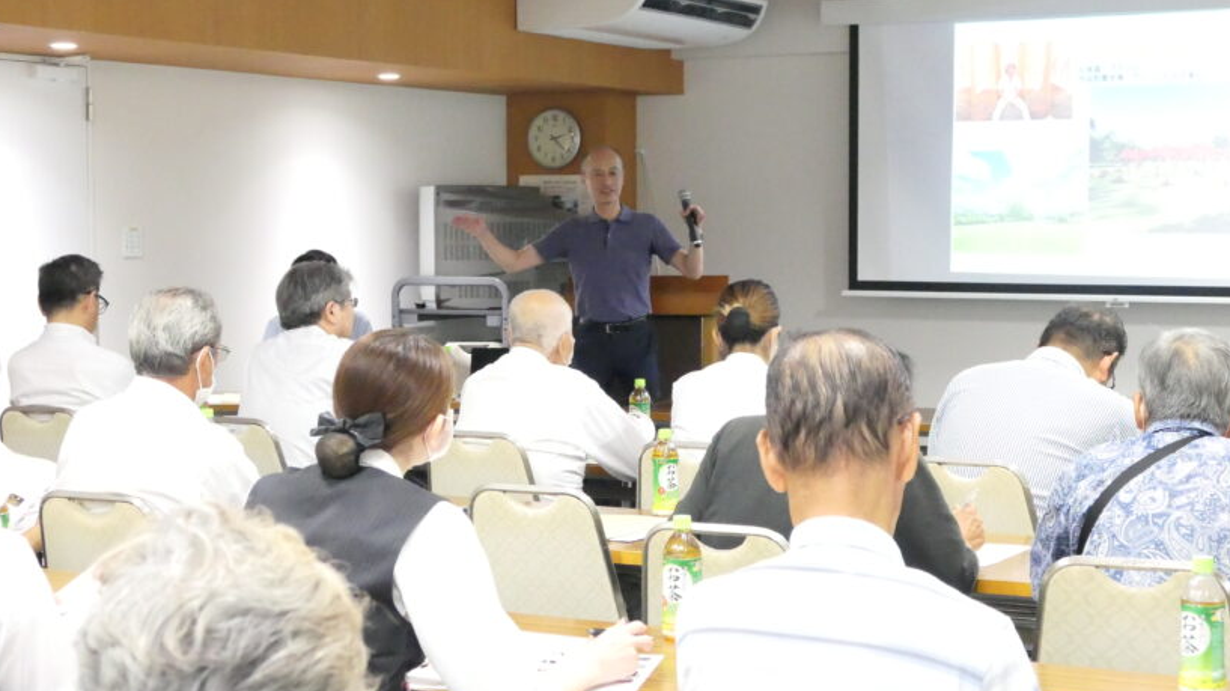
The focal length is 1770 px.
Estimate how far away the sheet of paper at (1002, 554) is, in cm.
423.0
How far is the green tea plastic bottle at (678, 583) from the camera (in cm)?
342.0
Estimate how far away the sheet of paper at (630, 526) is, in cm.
459.0
